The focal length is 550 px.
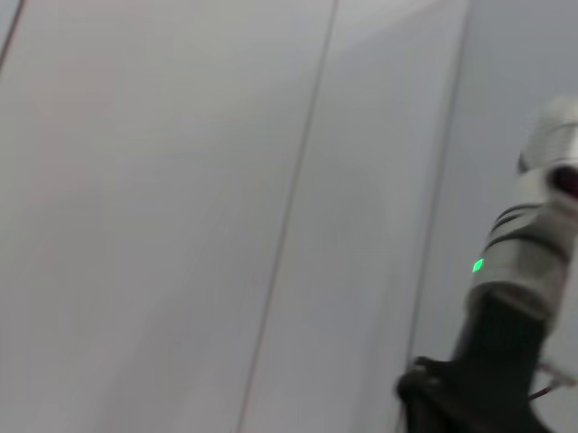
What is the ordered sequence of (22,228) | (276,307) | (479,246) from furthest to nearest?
1. (479,246)
2. (276,307)
3. (22,228)

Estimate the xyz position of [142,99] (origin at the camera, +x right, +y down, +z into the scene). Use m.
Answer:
(-0.148, -0.126, 0.584)

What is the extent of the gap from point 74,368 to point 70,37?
12.67 inches

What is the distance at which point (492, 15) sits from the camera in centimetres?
103.8

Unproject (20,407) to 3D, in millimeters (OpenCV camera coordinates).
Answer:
(-242, 174, 512)

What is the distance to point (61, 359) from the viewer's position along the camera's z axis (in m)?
0.537

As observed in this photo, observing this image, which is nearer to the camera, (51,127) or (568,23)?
(51,127)

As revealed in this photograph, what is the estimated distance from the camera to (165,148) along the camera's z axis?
1.989ft

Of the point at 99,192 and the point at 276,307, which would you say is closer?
the point at 99,192

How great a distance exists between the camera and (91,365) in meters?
0.558

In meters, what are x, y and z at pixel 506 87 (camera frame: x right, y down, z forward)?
(0.393, -0.233, 0.979)

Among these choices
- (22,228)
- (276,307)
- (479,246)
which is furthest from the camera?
(479,246)

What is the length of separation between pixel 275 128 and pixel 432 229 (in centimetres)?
41.1

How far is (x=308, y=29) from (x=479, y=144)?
40.8cm

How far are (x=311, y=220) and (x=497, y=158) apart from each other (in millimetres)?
390

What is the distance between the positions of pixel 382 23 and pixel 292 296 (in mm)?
451

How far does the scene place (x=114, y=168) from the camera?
566 mm

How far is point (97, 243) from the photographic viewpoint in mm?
557

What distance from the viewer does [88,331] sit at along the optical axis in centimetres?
55.5

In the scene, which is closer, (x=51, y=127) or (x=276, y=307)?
(x=51, y=127)

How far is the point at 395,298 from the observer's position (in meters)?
0.914

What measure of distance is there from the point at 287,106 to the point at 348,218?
199 mm

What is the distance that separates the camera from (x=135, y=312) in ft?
1.930
